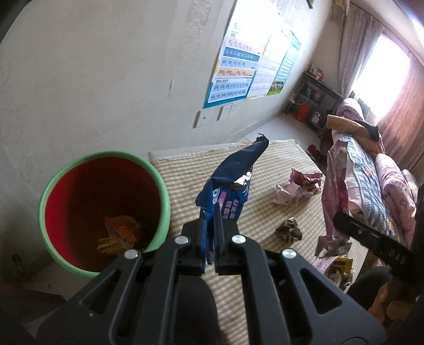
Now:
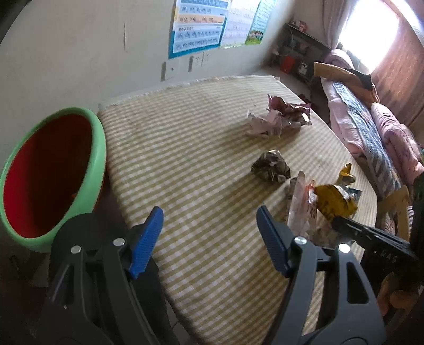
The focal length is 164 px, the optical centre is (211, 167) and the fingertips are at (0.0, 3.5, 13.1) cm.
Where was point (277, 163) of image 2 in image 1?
[293, 229]
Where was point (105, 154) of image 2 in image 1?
[169, 211]
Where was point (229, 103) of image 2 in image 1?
[259, 172]
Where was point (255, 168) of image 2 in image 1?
[277, 231]
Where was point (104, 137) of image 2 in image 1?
[168, 197]
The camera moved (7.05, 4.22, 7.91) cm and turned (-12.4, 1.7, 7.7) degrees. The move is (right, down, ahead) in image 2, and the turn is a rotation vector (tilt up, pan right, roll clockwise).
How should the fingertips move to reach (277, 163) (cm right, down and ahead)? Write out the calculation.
Same point in image 1: (293, 229)
Lens distortion: too large to triangulate
Depth ≈ 20.9 cm
Right of the camera ≈ 8.9 cm
Down from the camera ≈ -0.6 cm
Offset = (right, down, depth) - fingertips = (8.9, -0.6, 20.9) - (0.0, 3.5, 13.1) = (8.9, -4.1, 7.8) cm
Between the fingers? no
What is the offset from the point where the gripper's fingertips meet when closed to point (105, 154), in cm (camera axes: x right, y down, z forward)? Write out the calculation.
Same point in image 1: (169, 211)
Lens distortion: too large to triangulate
Depth ≈ 18.3 cm
Right of the camera ≈ -14.0 cm
Down from the camera ≈ -1.7 cm
Offset = (right, down, depth) - fingertips = (-14.0, -1.7, 18.3) - (0.0, 3.5, 13.1) = (-14.0, -5.2, 5.2) cm
Between the fingers? no
